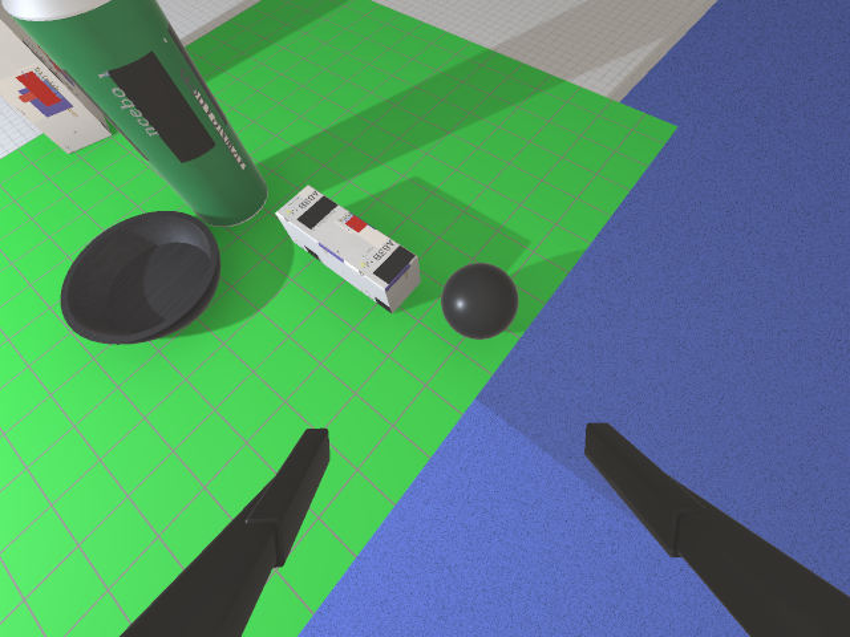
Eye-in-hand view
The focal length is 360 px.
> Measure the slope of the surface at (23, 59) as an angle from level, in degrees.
about 90 deg
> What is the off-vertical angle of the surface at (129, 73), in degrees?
about 0 deg
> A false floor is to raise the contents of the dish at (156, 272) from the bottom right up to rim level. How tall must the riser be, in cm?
about 2 cm
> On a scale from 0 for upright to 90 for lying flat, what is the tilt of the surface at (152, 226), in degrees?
about 22 deg
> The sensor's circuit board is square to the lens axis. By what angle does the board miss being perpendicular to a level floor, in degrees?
about 66 deg
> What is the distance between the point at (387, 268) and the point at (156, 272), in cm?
about 17 cm
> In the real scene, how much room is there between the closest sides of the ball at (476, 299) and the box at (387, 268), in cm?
about 2 cm
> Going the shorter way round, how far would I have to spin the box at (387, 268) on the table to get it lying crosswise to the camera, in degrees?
about 39 deg
